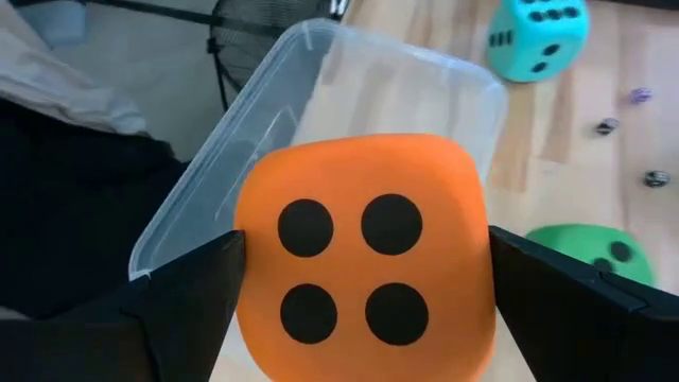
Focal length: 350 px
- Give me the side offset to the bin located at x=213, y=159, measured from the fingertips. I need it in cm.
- left by 10.1 cm
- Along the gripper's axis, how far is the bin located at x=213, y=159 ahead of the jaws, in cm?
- 14.7 cm
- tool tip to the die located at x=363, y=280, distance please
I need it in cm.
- 1.3 cm
